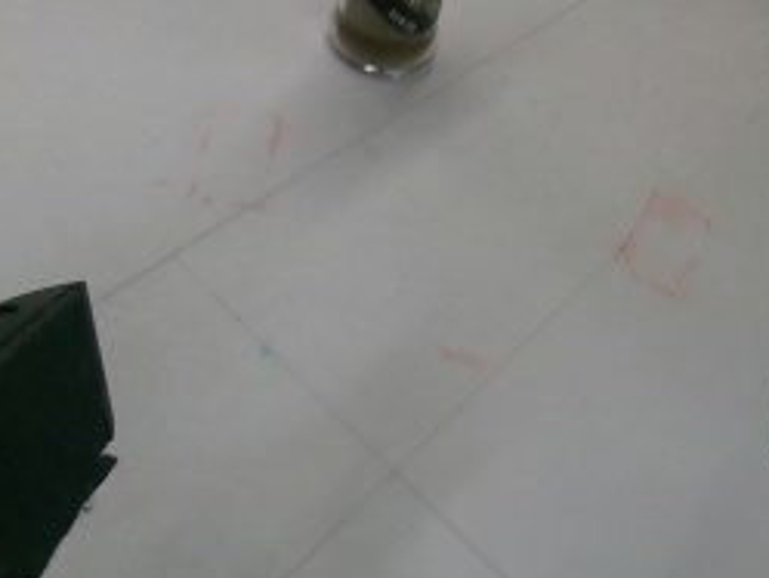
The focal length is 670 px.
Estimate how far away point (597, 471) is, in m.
0.192
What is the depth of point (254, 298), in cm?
19.7
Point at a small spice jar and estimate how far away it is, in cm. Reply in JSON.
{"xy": [393, 47], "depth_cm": 24.0}
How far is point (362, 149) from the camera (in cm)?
23.3
